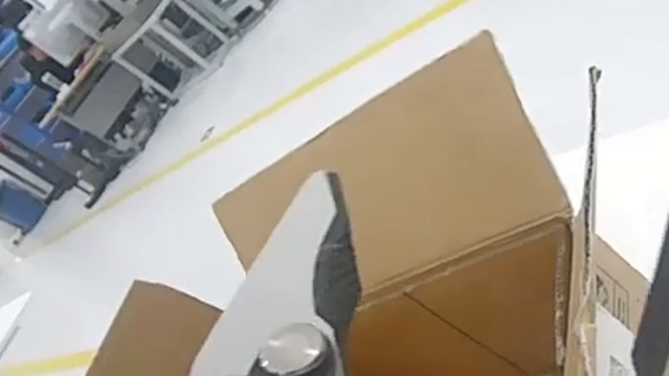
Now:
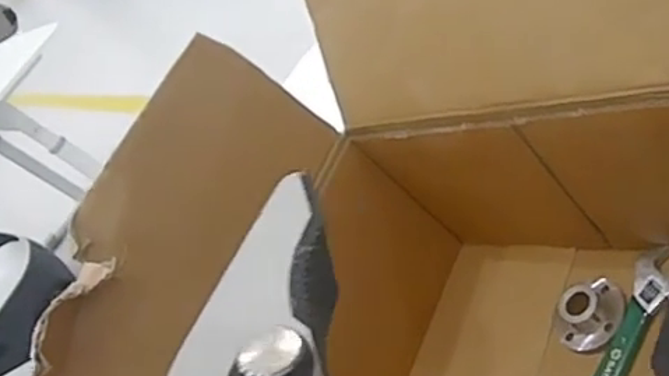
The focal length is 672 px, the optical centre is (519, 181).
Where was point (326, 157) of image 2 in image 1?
hidden
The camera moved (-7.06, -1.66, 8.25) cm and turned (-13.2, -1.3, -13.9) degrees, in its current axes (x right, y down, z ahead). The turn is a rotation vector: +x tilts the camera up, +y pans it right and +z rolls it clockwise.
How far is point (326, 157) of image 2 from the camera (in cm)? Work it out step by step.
Same point in image 1: hidden, so can't triangulate
Depth ~ 46.8 cm
